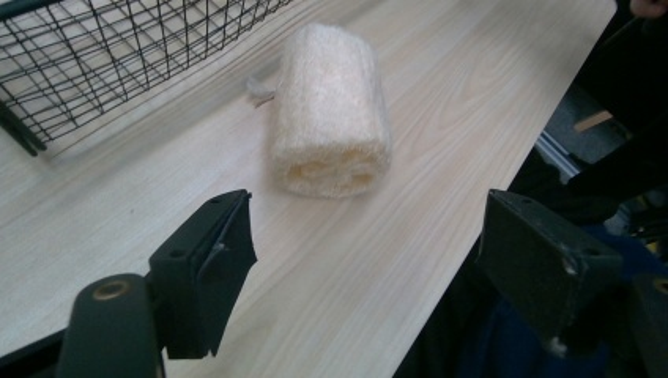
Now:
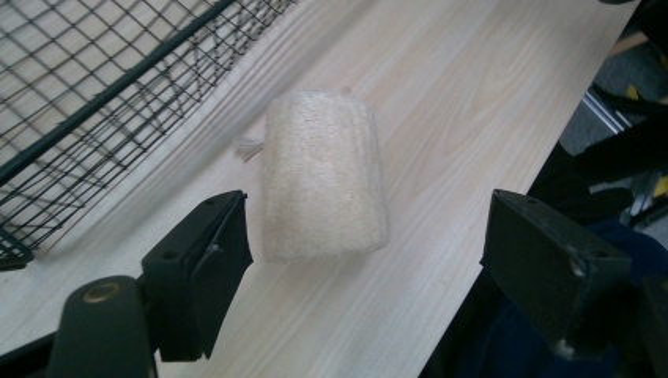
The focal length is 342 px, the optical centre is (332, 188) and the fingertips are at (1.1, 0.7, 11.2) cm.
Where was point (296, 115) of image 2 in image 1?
[312, 39]
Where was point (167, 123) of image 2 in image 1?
[189, 62]
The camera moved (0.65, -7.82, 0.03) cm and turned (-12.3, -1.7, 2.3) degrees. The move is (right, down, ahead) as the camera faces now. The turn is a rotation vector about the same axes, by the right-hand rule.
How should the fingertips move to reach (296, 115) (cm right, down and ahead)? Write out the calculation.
Same point in image 1: (312, 39)
Lens distortion: small
With the camera's turn undone = (312, 39) rotated by (12.3, 1.7, -2.3) degrees = (312, -58)
Disparity in y = -58 - 115 = -173 px
Pixels from centre = -58 - 188 = -246 px
Depth = (focal length * move down - pixels from centre * move ahead) / disparity = (342 * (-7.82) - (-246) * 0.03) / (-173) = (-2674.44 - (-7.38)) / (-173) = -2667.06 / (-173) = 15.4 cm
Right of the camera = (x - centre x) * depth / focal length = (296 - 332) * 15.4 / 342 = -1.6 cm
Down from the camera = (y - centre y) * depth / focal length = (115 - 188) * 15.4 / 342 = -3.3 cm
From the fingertips = (right, down, depth) - fingertips = (-1.6, -3.3, 15.4) - (1.1, 0.7, 11.2) = (-2.7, -4.0, 4.2) cm
Would closing now pinch that exact spot? no
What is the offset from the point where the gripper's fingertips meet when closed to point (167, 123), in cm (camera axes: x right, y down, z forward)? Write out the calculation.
Same point in image 1: (189, 62)
Lens distortion: small
With the camera's turn undone = (189, 62) rotated by (12.3, 1.7, -2.3) degrees = (179, -21)
Disparity in y = -21 - 123 = -144 px
Pixels from centre = -21 - 188 = -209 px
Depth = (focal length * move down - pixels from centre * move ahead) / disparity = (342 * (-7.82) - (-209) * 0.03) / (-144) = (-2674.44 - (-6.27)) / (-144) = -2668.17 / (-144) = 18.5 cm
Right of the camera = (x - centre x) * depth / focal length = (167 - 332) * 18.5 / 342 = -8.9 cm
Down from the camera = (y - centre y) * depth / focal length = (123 - 188) * 18.5 / 342 = -3.5 cm
From the fingertips = (right, down, depth) - fingertips = (-8.9, -3.5, 18.5) - (1.1, 0.7, 11.2) = (-10.0, -4.2, 7.3) cm
Would closing now pinch that exact spot? no
